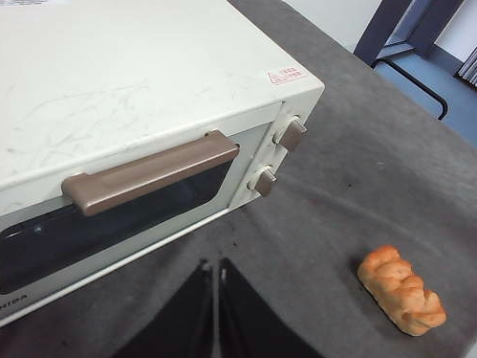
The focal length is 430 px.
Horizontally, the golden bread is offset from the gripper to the right.
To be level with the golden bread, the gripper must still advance thirty-two centimetres.
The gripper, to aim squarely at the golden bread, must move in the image down.
